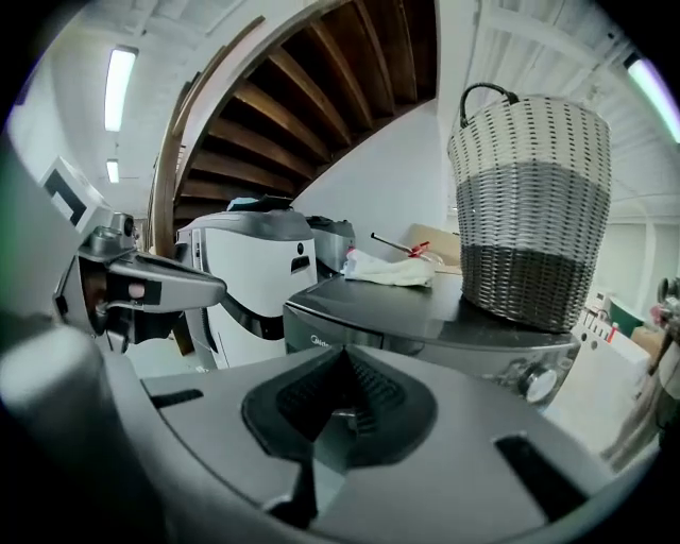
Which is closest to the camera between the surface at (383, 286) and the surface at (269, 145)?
the surface at (383, 286)

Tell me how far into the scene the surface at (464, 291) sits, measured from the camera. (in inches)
13 inches

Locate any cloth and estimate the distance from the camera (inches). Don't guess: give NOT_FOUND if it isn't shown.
(390, 271), 18 inches

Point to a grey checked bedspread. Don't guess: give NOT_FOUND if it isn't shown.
NOT_FOUND

